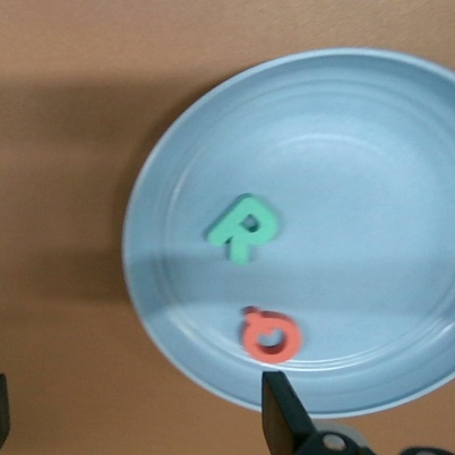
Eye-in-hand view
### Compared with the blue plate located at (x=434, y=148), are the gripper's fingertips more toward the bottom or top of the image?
The gripper's fingertips are nearer the bottom of the image than the blue plate located at (x=434, y=148).

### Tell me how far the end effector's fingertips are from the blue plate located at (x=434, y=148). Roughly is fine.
I estimate 7 inches.

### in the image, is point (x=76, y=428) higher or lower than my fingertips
In the image, point (x=76, y=428) appears lower than the fingertips.

